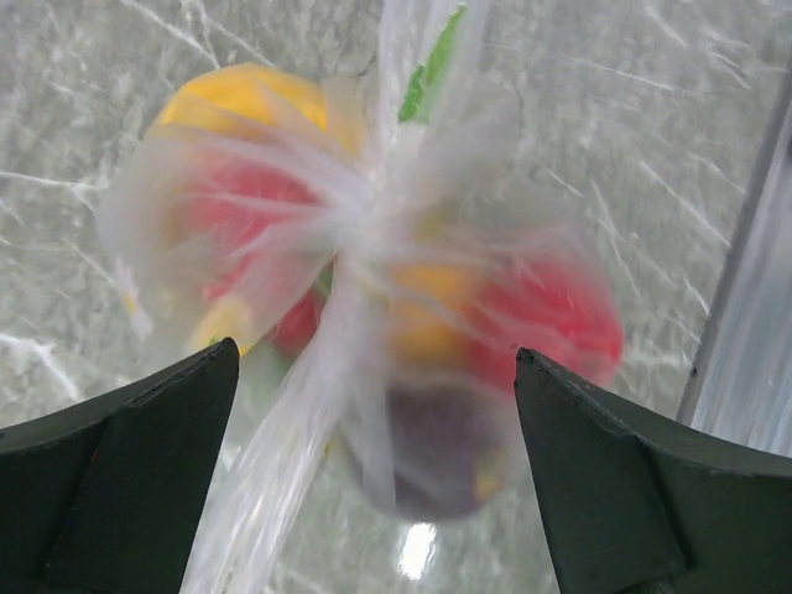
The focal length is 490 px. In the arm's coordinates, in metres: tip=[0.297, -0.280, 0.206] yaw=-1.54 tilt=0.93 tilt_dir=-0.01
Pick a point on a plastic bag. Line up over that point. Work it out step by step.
Plastic bag: pixel (348, 228)
Where the gripper would land: (372, 339)
Offset right in the image ~ -0.011 m
Offset up in the image ~ 0.052 m
Image right, in the arm's axes = (cos(yaw), sin(yaw)) = (cos(-1.54), sin(-1.54)) = (0.031, -1.000)
Image up, in the arm's axes = (-sin(yaw), cos(yaw)) = (1.000, 0.031)
Move = offset right * image right + offset up * image up = -0.011 * (0.031, -1.000) + 0.052 * (1.000, 0.031) = (0.052, 0.013) m
Target = tip + move = (0.297, -0.280) + (0.052, 0.013) = (0.349, -0.267) m
Distance to move = sqrt(0.052**2 + 0.013**2) = 0.054 m
Lined up before moving (within 0.02 m)? 0.054 >= 0.02, so no
